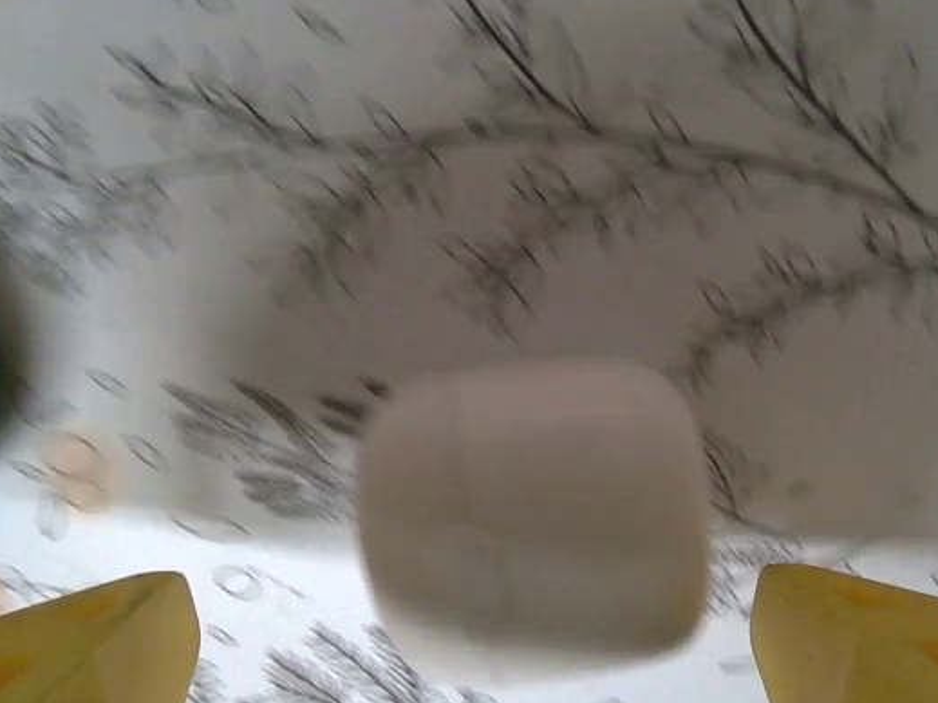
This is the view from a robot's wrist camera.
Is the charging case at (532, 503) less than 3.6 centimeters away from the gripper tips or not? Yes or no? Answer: Yes
